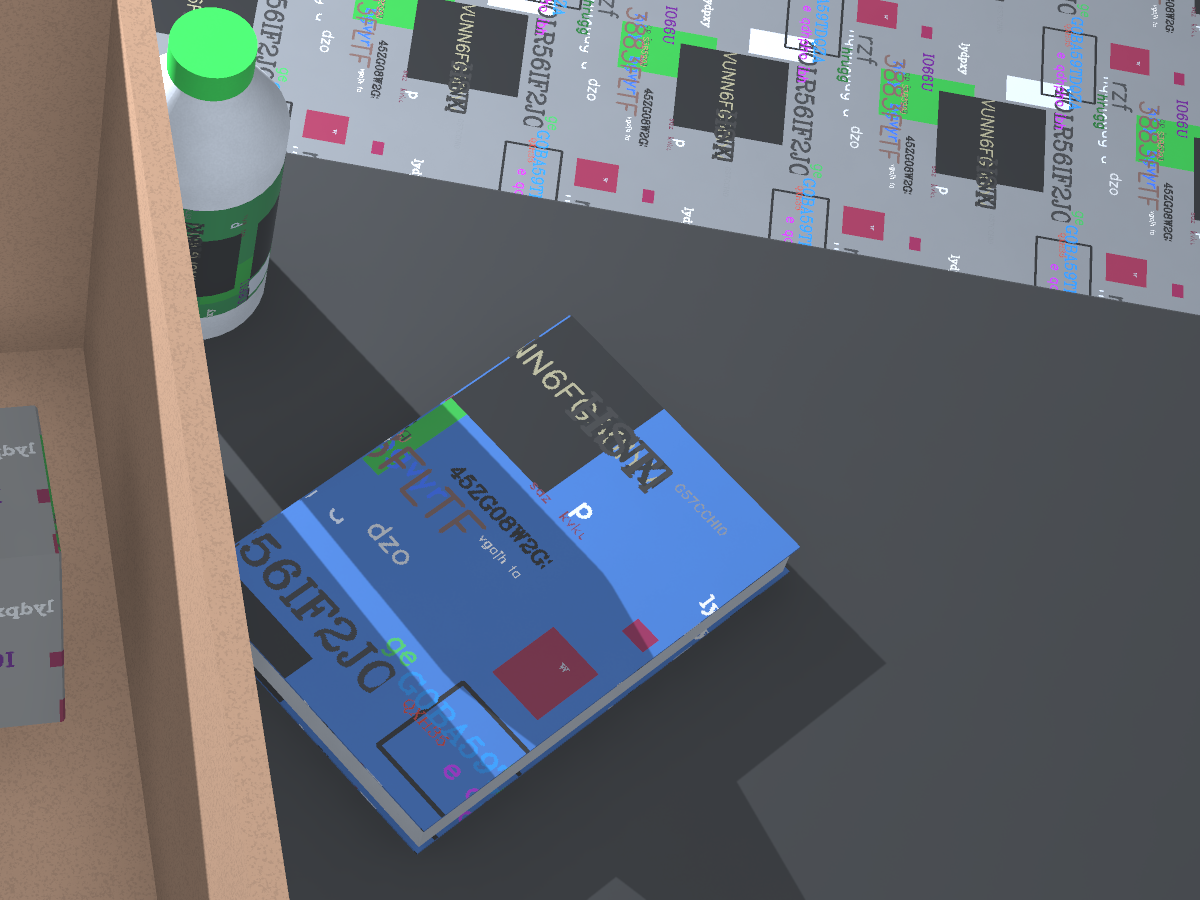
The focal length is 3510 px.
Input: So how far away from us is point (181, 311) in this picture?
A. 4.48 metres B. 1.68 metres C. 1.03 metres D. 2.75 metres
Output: C
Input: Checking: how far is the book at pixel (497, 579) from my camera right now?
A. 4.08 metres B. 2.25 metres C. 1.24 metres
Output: C
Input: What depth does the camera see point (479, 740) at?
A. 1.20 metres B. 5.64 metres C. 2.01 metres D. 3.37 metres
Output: A
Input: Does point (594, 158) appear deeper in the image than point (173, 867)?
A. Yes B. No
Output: A
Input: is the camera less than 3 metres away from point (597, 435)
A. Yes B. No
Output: A
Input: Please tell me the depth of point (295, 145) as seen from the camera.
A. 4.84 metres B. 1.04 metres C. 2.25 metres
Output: C
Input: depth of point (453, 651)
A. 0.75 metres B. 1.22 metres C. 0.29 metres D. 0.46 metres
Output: B
